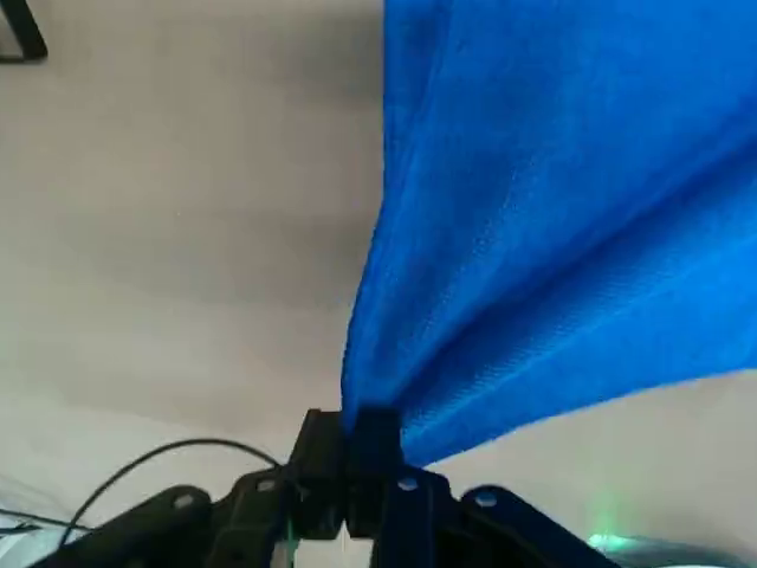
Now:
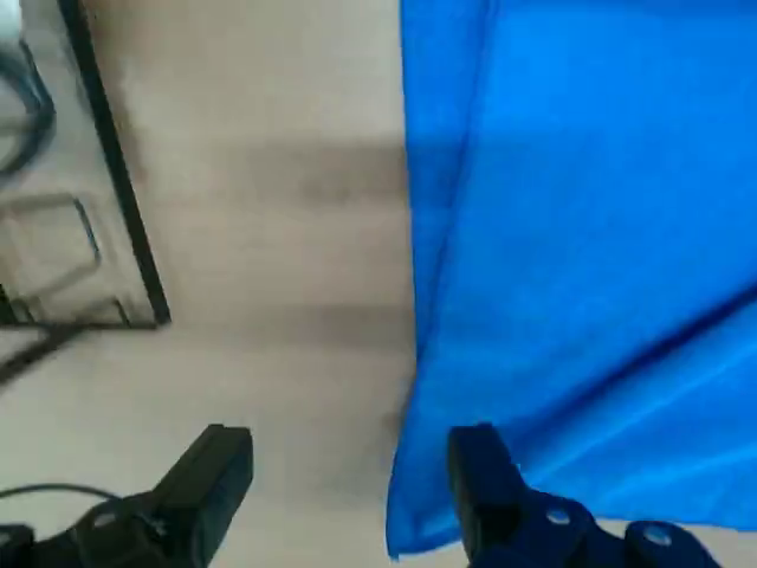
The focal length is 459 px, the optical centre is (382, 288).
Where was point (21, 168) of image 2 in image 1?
out of view
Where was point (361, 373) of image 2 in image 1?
[307, 133]
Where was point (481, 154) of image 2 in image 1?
out of view
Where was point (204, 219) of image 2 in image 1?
out of view
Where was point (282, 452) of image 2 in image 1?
[217, 245]
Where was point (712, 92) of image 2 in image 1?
out of view
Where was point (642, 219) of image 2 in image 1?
out of view
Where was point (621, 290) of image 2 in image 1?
out of view
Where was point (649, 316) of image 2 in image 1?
[710, 34]
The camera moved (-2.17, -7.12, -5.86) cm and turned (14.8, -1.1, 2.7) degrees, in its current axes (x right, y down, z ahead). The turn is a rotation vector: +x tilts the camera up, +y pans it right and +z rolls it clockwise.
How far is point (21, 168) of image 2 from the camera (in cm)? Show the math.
Match in image 1: out of view, so can't triangulate
Depth by eye ≈ 27.7 cm
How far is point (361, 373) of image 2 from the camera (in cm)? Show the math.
Match in image 1: (307, 133)
Lens distortion: small
Corrected for the turn = (307, 133) rotated by (-14.8, 1.1, -2.7) degrees = (315, 260)
Disparity in y = 260 - 373 = -113 px
Pixels from centre = 260 - 288 = -28 px
Depth = (focal length * move down - pixels from centre * move ahead) / disparity = (459 * (-7.12) - (-28) * (-5.86)) / (-113) = (-3268.08 - 164.08) / (-113) = -3432.16 / (-113) = 30.4 cm
